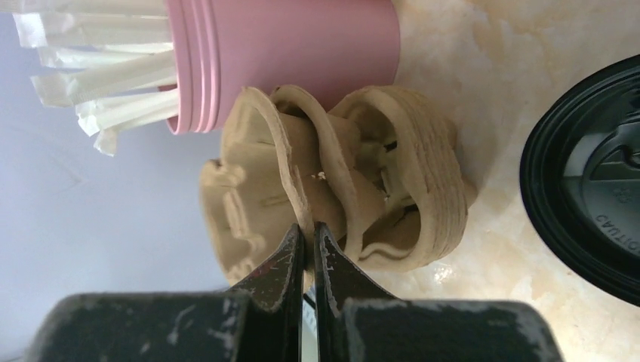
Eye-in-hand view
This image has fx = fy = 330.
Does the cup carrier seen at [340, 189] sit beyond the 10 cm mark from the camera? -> Yes
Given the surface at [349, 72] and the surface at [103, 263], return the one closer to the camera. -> The surface at [349, 72]
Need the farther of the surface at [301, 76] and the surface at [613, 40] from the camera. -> The surface at [301, 76]
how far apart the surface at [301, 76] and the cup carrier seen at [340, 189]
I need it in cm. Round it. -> 9 cm
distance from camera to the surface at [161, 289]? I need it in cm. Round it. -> 55 cm
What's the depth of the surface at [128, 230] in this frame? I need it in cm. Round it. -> 45 cm
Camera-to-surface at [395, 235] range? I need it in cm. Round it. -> 19 cm
